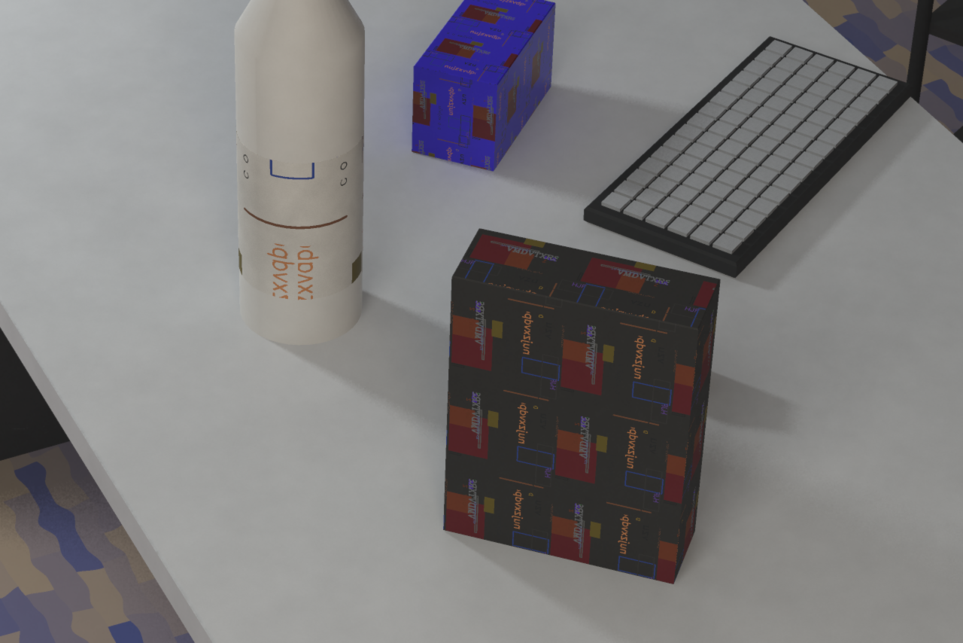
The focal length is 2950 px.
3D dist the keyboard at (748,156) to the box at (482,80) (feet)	0.7
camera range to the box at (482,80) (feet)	7.3
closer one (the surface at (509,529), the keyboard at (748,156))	surface at (509,529)
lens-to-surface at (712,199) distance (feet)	7.3
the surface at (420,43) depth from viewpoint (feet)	7.9
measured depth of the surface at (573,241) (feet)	7.2
